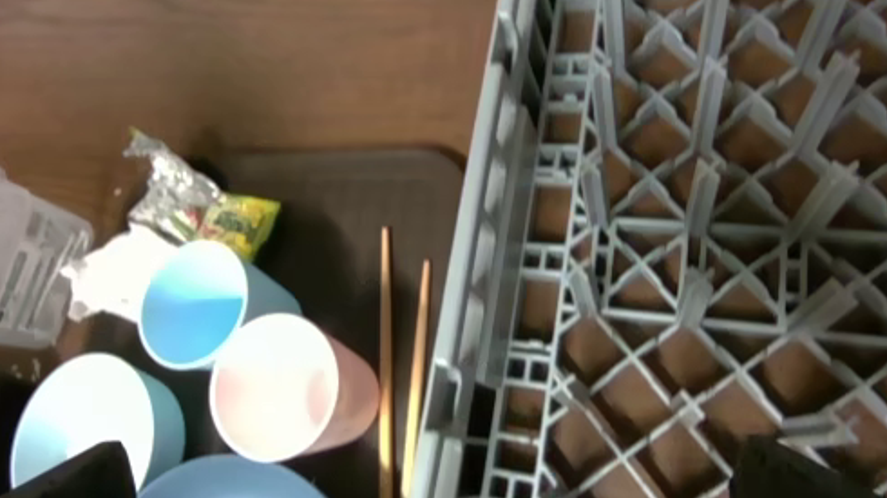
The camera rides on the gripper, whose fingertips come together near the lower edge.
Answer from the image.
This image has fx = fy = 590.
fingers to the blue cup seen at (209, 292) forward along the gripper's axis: 10.5 in
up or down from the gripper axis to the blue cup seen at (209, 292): down
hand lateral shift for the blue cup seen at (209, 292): 5.8 in to the left
